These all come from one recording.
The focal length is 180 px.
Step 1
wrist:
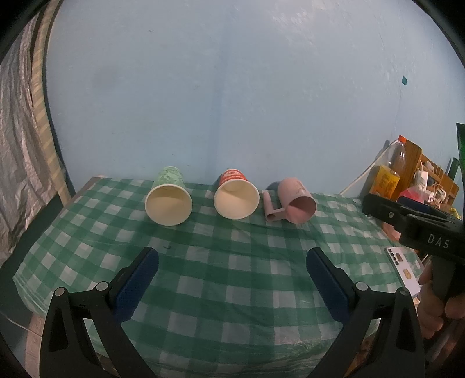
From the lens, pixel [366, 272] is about 26 cm away.
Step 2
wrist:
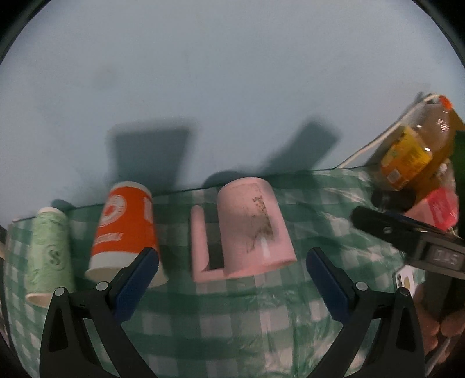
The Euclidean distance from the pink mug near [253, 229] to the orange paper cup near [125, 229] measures 12 cm.
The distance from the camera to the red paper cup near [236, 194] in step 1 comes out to 39 cm.
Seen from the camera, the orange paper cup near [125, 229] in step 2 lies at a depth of 14 cm.
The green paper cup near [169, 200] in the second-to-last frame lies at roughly 34 cm from the camera.
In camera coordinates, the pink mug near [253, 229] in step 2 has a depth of 16 cm.
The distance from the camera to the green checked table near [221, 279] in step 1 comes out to 25 cm.
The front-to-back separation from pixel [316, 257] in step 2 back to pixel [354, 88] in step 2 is 6 cm.
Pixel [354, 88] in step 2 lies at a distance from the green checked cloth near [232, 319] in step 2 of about 31 cm.
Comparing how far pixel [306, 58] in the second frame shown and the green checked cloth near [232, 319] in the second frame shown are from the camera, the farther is the green checked cloth near [232, 319] in the second frame shown.
